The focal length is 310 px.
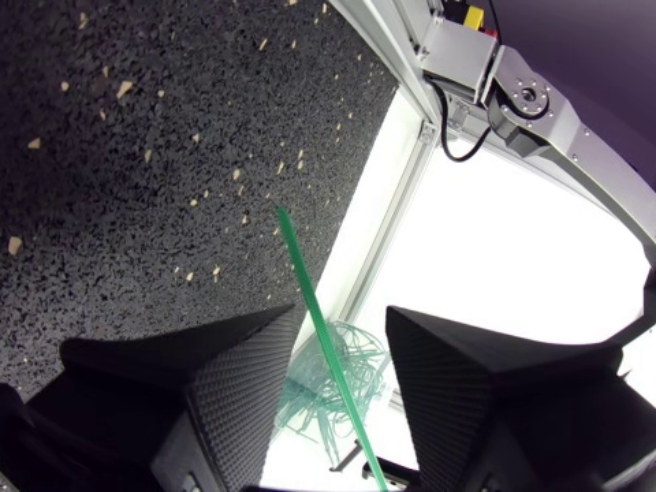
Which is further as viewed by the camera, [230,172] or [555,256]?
[555,256]

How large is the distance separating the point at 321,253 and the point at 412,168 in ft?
1.291

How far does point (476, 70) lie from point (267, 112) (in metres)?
0.193

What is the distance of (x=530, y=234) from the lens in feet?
1.956

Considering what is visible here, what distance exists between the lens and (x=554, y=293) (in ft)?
1.967

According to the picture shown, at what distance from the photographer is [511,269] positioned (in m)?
0.634

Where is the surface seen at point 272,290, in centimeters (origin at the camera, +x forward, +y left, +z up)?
(25.7, 4.7, -3.7)

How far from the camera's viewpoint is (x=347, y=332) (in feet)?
1.973

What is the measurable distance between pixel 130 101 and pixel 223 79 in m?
0.041

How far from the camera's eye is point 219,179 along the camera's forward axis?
5.27 inches

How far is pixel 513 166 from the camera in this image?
577 millimetres

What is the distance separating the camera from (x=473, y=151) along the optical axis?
0.989ft

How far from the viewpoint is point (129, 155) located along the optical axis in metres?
0.084

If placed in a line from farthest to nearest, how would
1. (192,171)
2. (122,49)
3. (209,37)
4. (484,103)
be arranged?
(484,103) > (192,171) > (209,37) > (122,49)

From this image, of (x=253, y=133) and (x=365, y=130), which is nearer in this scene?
(x=253, y=133)

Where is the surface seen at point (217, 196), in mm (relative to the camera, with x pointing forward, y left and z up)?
(139, 52, 23)

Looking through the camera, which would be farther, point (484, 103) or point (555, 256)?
point (555, 256)

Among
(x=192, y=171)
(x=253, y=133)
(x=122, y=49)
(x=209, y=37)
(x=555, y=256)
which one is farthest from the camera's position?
(x=555, y=256)

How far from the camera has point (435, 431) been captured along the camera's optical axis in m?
0.080

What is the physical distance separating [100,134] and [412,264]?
719 millimetres

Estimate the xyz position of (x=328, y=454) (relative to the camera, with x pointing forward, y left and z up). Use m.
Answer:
(0.455, 0.004, -0.364)

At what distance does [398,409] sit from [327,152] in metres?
0.818
